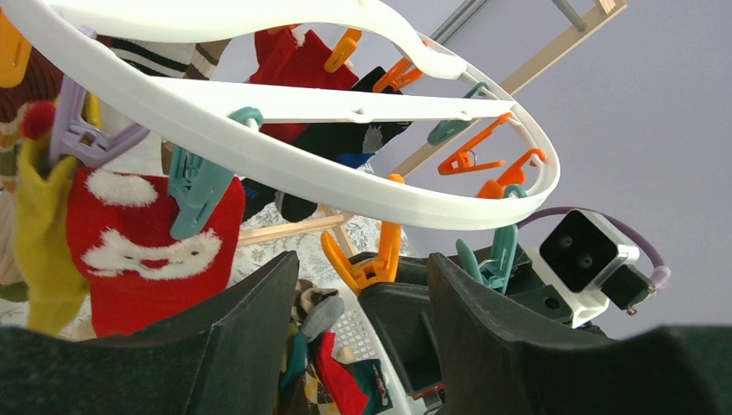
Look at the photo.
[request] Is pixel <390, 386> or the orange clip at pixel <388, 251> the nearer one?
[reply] the orange clip at pixel <388, 251>
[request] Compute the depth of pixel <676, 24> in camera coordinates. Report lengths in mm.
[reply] 631 mm
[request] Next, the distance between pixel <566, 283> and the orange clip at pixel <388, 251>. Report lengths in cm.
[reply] 14.8 cm
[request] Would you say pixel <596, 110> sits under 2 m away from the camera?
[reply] yes
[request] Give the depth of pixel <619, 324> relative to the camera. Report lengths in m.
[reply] 0.727 m
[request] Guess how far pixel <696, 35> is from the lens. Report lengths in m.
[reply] 0.616 m
